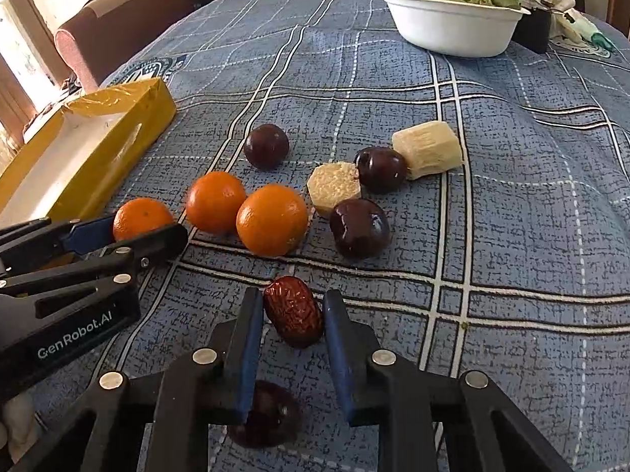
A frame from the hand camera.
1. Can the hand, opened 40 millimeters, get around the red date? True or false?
true
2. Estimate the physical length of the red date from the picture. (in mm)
31 millimeters
